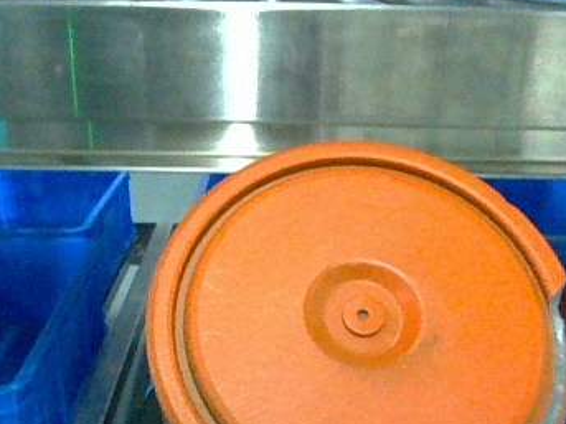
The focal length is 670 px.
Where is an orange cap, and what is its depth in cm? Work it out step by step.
Location: (352, 337)
Endpoints: (159, 270), (544, 414)
Size in pixels = √((544 - 159)² + (414 - 270)²) = 411 px
Actual size ≈ 4.1 cm
Distance from the camera = focal length × actual size / size in pixels = 670 × 4.1 / 411 = 6.7 cm
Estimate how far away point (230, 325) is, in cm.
6.7
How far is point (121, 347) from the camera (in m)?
1.036
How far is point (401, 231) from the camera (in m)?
0.069
